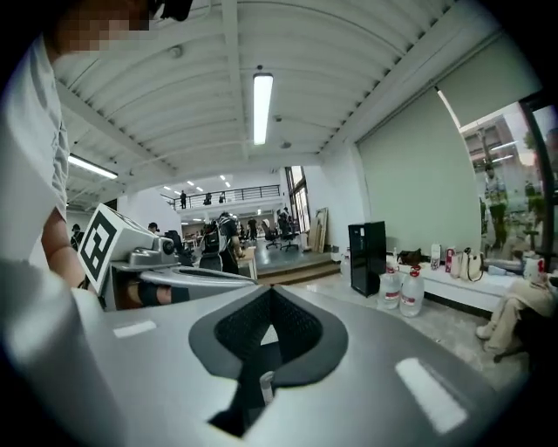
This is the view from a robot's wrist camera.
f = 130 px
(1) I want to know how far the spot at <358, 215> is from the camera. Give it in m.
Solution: 2.327 metres
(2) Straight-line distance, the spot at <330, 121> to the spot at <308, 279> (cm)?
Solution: 311.1 centimetres
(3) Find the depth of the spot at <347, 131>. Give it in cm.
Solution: 203.8 centimetres
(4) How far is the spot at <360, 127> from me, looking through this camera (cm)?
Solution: 183.7 centimetres
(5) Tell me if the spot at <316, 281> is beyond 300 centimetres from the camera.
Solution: No
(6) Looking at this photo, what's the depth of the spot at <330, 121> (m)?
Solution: 2.023 metres
